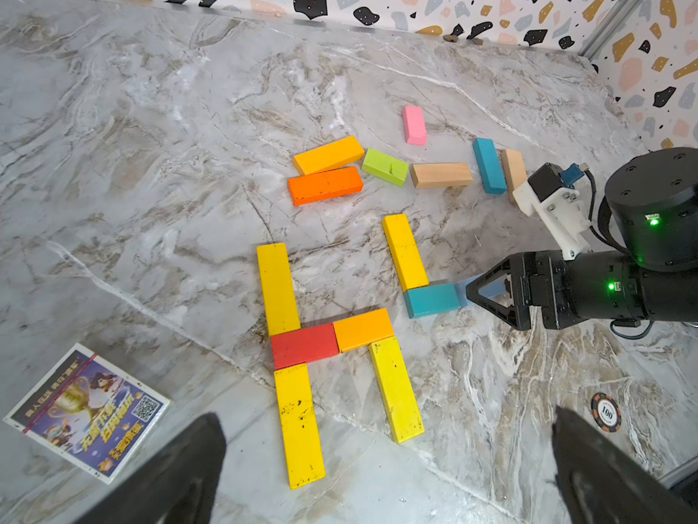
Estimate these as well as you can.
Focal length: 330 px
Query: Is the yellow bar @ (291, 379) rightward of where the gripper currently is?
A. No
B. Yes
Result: A
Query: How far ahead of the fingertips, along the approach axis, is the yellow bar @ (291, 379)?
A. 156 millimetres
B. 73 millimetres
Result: A
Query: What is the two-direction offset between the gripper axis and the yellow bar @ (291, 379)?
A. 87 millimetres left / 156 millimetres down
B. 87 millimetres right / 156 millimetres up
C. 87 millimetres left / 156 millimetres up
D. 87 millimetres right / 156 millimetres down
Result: A
